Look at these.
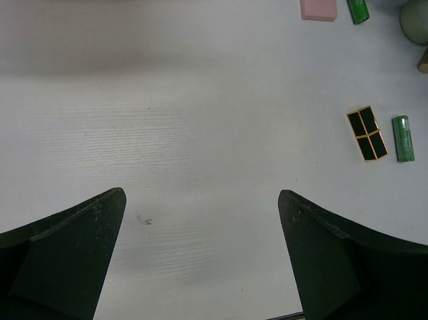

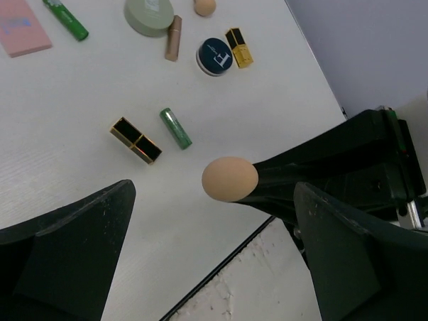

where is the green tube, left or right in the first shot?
right
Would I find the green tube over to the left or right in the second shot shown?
left
